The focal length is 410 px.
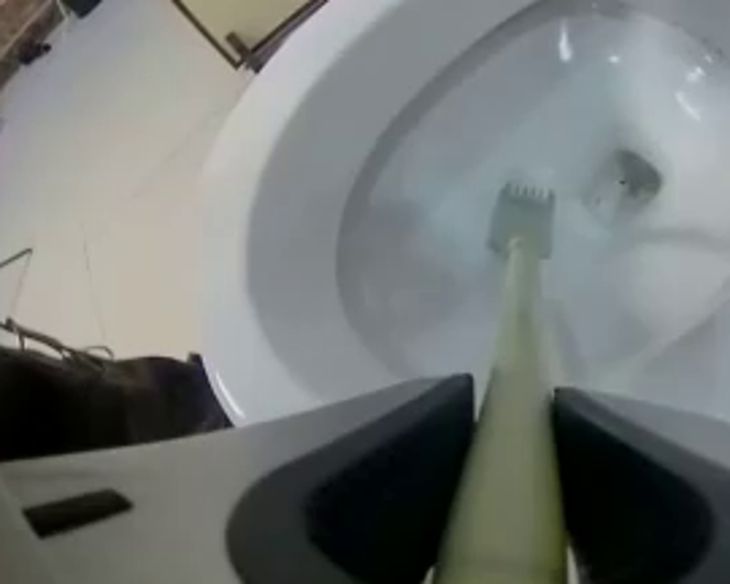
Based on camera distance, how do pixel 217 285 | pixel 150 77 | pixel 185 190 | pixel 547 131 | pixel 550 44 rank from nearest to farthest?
pixel 217 285
pixel 550 44
pixel 547 131
pixel 185 190
pixel 150 77

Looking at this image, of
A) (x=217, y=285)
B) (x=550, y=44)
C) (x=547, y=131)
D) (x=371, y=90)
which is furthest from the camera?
(x=547, y=131)

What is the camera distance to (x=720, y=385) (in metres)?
0.119

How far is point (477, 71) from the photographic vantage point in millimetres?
313

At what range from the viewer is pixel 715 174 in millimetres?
256

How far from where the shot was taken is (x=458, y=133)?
337 mm

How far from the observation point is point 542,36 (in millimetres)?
291

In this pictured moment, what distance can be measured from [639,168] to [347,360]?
0.364 m

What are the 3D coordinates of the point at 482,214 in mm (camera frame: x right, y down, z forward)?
(105, -68, 357)

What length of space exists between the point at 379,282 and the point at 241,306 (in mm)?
148

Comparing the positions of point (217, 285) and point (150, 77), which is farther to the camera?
point (150, 77)

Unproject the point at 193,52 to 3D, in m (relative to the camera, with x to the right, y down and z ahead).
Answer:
(-0.515, -0.614, 1.031)

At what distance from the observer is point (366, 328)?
295mm

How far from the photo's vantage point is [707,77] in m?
0.228

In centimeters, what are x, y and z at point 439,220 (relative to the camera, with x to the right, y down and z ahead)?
(6.4, -6.2, 35.7)

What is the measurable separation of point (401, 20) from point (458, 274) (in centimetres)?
21.2

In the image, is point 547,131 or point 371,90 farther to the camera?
point 547,131

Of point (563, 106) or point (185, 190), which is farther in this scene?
point (185, 190)

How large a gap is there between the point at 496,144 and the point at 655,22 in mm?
190

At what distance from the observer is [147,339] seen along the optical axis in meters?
0.885

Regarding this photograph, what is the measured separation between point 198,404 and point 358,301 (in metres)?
0.343

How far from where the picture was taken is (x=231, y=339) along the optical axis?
0.200 m
